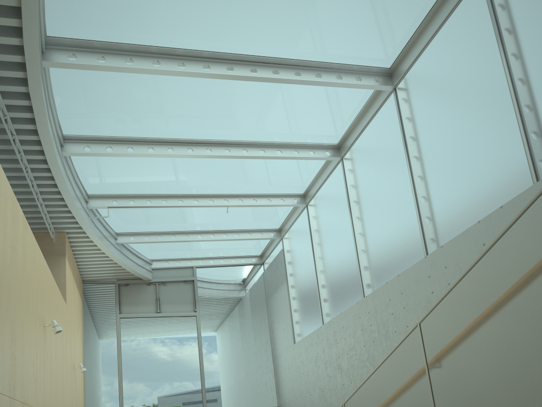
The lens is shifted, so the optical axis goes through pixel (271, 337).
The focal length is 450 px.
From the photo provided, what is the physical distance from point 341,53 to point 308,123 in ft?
4.56

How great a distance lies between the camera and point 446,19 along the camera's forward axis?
524cm

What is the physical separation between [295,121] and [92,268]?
19.4 feet

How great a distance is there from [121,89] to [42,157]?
1.42 metres

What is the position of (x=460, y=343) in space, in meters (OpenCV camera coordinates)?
(1.26, 0.04, 3.00)

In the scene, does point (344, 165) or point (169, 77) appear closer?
point (169, 77)

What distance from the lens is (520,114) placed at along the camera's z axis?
14.2 ft

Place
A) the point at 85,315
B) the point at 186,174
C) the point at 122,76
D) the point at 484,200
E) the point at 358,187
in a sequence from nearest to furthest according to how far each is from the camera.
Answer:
the point at 484,200
the point at 122,76
the point at 358,187
the point at 186,174
the point at 85,315

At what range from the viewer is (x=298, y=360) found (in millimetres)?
10266

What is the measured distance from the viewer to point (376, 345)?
6973 mm

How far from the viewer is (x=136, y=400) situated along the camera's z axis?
10.9m

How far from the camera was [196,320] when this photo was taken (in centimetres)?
1174

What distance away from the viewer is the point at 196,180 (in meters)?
8.24

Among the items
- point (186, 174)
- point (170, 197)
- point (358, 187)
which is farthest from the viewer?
point (170, 197)

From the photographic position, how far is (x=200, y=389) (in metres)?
11.4

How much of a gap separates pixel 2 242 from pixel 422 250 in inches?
187

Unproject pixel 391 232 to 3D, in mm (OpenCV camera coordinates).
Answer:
(1750, -1522, 6505)

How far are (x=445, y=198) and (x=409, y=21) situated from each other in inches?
87.1

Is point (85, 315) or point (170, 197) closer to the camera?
point (170, 197)

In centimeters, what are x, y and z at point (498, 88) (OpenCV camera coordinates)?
(231, -254, 457)

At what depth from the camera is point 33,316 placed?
5192mm

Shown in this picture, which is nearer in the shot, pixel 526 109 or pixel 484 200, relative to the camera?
pixel 526 109

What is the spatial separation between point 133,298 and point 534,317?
33.9 feet
